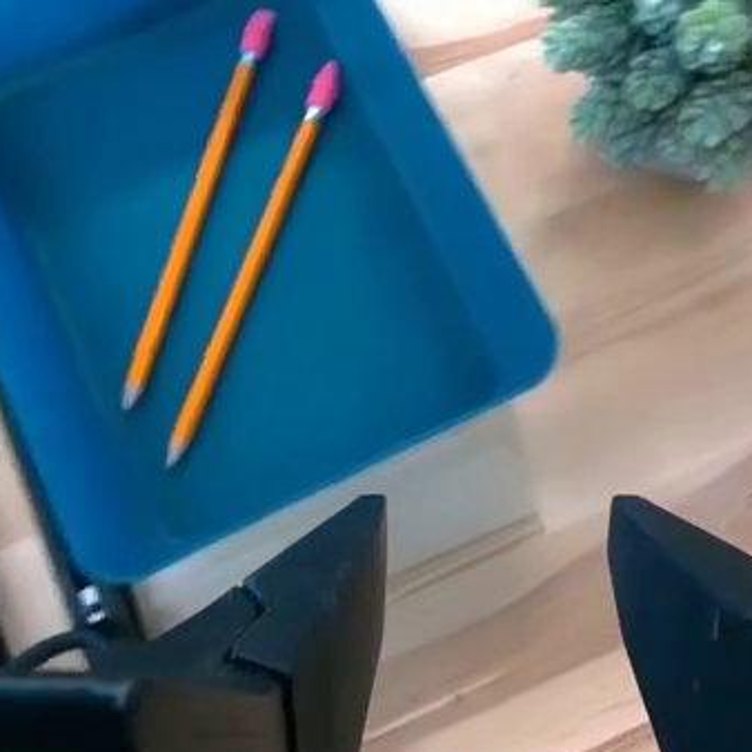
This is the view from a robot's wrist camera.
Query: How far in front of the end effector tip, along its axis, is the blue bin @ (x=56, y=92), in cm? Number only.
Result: 27
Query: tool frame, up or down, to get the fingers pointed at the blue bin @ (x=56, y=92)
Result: up
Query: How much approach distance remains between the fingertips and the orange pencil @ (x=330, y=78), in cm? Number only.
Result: 27
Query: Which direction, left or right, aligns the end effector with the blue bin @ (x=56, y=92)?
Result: left
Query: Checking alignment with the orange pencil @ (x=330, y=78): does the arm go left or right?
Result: left
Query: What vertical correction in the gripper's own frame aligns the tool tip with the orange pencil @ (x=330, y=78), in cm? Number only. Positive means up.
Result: 8
